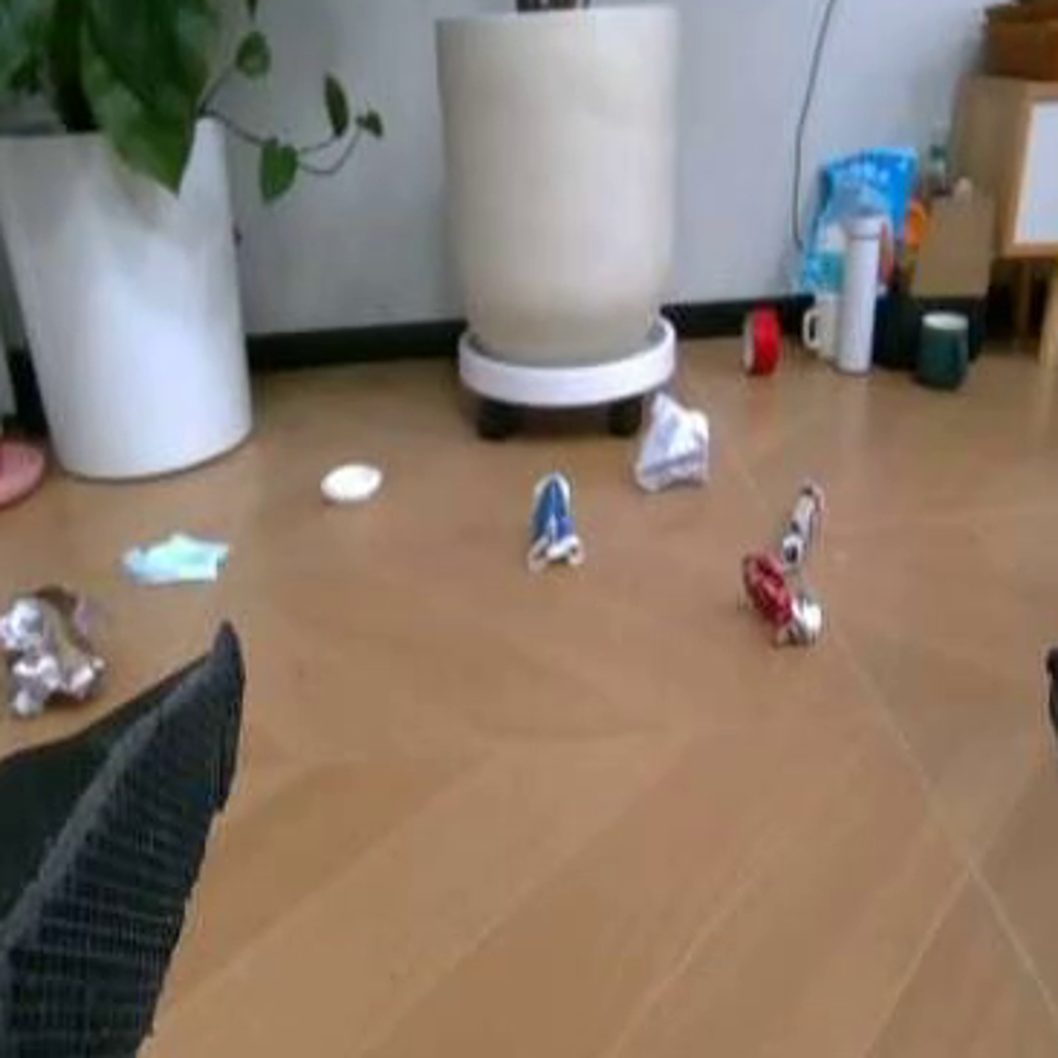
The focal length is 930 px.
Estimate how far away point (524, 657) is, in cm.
110.5
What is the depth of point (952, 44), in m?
1.925
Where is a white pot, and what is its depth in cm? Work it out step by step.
Pixel: (125, 267)
Edges: (25, 311), (237, 290)
Size in the image = sqrt((237 - 25)^2 + (311 - 290)^2) = 213 px
Real size ≈ 33.9 cm
Distance from the camera = focal length * real size / size in the image = 930 * 33.9 / 213 = 148.0 cm
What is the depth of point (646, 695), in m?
1.038
